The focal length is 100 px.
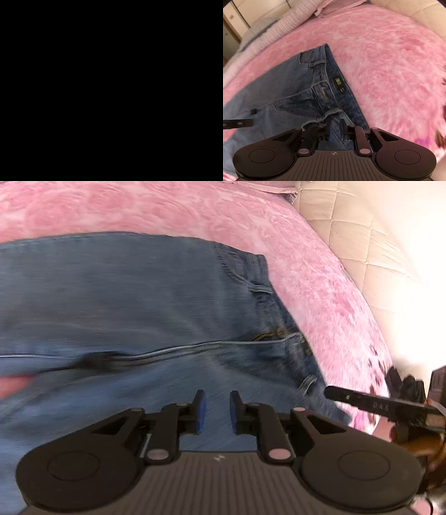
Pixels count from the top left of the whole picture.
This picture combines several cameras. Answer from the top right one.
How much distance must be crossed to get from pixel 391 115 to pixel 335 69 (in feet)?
0.580

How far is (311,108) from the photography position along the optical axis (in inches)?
8.78

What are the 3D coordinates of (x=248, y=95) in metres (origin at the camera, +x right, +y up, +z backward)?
(-0.413, 0.010, -0.377)

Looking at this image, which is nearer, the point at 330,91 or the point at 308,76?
the point at 330,91

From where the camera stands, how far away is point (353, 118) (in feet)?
0.630

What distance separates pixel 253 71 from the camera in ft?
1.595

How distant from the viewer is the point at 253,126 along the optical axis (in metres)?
0.252

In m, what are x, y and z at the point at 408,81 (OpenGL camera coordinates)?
(0.178, 0.038, -0.198)

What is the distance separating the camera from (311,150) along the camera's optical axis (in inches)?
2.39

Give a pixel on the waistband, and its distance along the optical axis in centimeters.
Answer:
(332, 78), 25.3 centimeters

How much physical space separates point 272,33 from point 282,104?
0.579 metres

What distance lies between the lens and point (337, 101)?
0.708ft

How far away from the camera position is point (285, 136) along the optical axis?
0.077 metres

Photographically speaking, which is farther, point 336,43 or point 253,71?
point 253,71

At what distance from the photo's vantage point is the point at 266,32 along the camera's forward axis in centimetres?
50.2

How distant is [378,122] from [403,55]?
0.690ft

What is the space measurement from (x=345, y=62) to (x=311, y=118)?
18.0cm

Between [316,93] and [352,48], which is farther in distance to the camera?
[352,48]
